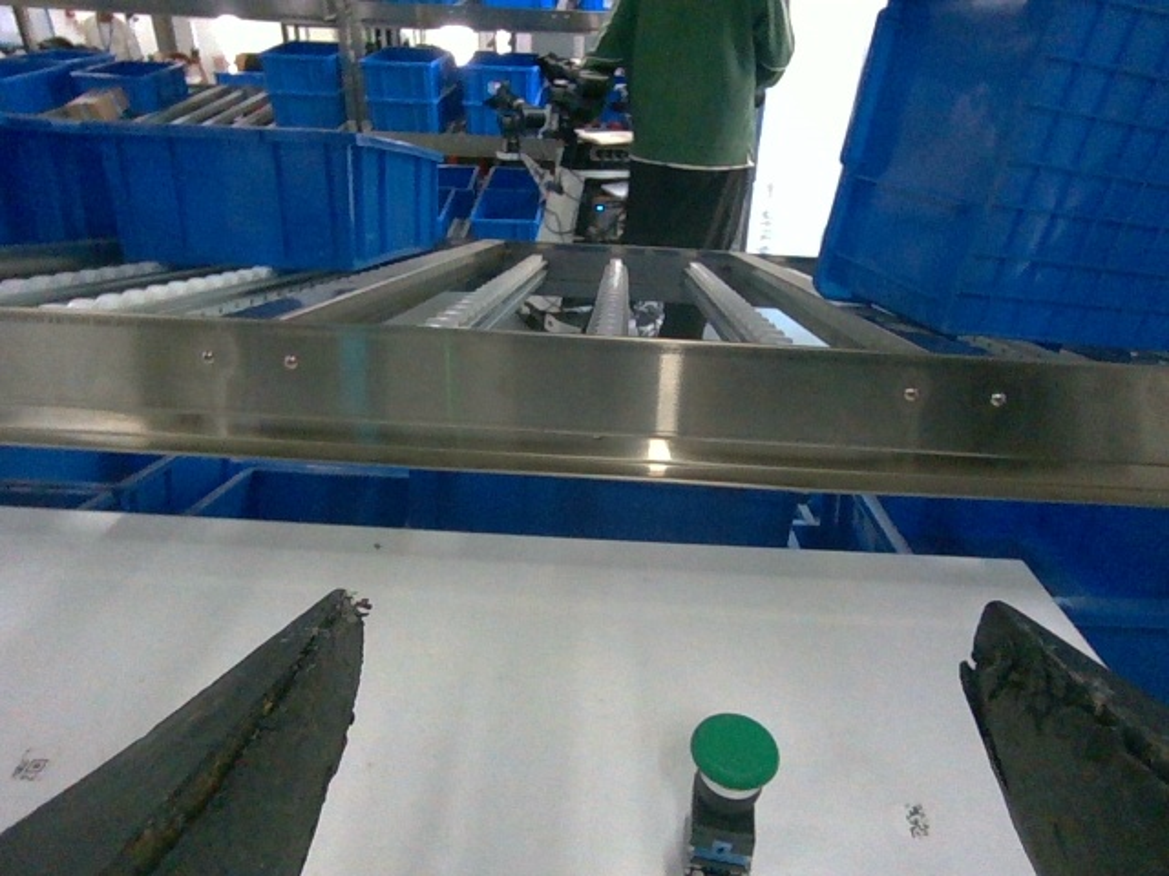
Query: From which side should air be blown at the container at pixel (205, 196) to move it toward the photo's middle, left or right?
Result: Left.
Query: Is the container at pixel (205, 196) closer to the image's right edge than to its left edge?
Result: No.
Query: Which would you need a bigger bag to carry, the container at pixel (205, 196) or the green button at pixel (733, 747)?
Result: The container.
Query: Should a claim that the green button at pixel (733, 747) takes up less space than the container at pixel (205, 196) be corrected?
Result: No.
